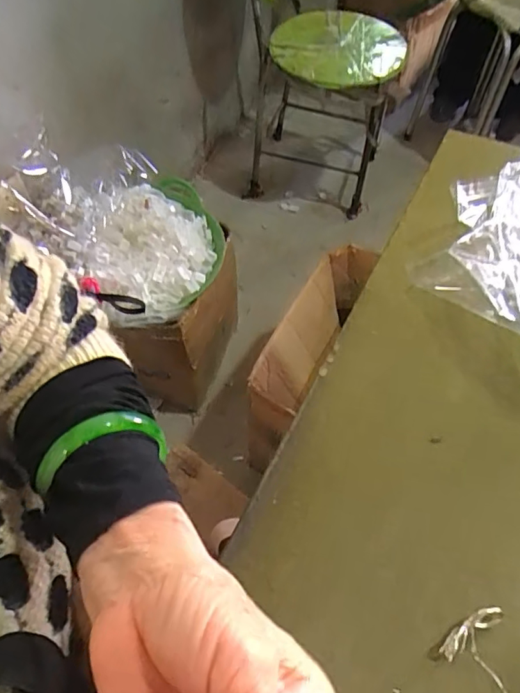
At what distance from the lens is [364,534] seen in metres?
0.303

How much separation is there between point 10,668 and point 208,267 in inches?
32.28

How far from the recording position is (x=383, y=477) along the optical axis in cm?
32.4

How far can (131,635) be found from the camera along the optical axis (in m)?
0.185

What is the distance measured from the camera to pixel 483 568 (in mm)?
295

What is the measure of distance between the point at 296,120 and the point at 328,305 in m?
0.972

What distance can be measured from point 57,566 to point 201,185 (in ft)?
4.613

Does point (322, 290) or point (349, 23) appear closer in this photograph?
point (322, 290)

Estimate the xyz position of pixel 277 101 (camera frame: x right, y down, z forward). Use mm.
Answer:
(57, -839, 1709)

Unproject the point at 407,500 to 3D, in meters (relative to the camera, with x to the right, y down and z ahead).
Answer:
(0.091, 0.096, 0.317)

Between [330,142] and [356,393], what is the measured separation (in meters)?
1.577

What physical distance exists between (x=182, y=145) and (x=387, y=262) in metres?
1.075

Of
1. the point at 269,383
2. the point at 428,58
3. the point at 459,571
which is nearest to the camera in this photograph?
the point at 459,571

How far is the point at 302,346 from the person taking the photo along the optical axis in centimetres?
94.7

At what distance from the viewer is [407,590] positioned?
286mm

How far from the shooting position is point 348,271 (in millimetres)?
1026

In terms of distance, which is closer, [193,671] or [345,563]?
[193,671]

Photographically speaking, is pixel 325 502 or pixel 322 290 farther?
pixel 322 290

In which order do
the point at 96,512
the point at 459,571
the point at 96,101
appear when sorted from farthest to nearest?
the point at 96,101 > the point at 459,571 > the point at 96,512

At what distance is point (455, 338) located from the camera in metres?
0.389

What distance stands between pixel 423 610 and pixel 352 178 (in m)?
1.358

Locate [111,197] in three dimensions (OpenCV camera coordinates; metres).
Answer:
(-0.313, -0.315, 1.030)

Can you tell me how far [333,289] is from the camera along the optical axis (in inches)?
42.59
